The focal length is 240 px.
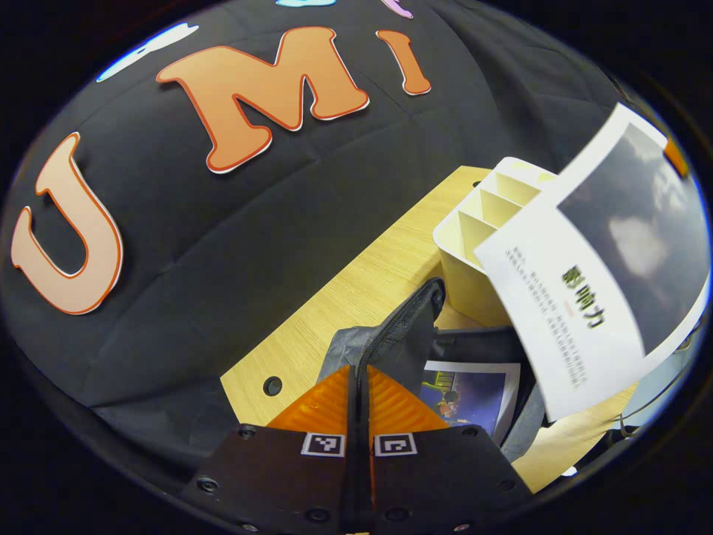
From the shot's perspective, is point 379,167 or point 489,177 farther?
point 379,167

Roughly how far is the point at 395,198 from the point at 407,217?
92 mm

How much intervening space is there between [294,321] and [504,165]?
66.3 centimetres

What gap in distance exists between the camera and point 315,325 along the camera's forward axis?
21.10 inches

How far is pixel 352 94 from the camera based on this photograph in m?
0.377

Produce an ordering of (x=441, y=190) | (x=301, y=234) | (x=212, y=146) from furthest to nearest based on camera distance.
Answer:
(x=441, y=190) > (x=301, y=234) > (x=212, y=146)

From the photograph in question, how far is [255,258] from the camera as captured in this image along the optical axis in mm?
432

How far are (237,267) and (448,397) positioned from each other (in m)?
0.448

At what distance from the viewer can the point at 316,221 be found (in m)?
0.488

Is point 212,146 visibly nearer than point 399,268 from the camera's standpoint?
Yes

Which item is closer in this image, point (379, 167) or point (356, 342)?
point (356, 342)

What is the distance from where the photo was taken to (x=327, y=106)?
362mm

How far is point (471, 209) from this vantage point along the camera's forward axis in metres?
0.382

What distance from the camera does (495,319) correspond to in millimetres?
345

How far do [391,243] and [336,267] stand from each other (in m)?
0.166

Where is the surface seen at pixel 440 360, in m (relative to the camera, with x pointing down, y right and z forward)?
(0.170, 0.137, 0.342)

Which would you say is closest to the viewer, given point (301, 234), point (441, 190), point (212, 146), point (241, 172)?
point (212, 146)

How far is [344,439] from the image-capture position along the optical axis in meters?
0.059

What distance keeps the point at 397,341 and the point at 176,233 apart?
0.370 m

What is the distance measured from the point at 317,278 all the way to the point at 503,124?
0.951 m

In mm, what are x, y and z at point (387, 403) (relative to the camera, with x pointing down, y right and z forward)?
(69, 14, 90)

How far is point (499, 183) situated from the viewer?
0.423 metres

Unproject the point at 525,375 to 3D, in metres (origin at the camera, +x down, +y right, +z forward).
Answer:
(0.188, 0.265, 0.263)
